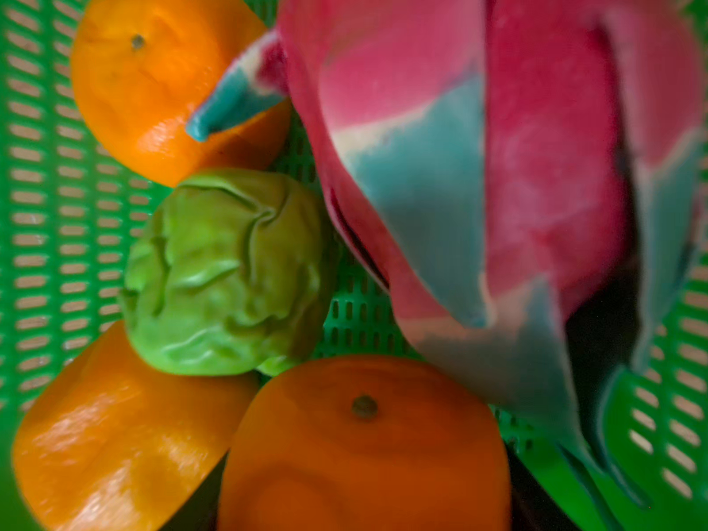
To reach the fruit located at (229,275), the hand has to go left.
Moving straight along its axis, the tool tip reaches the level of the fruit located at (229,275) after 7 mm.
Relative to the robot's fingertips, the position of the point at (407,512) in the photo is lower.
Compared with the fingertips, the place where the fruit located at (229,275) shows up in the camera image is higher.
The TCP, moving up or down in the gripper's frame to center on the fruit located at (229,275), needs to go 48 mm up.
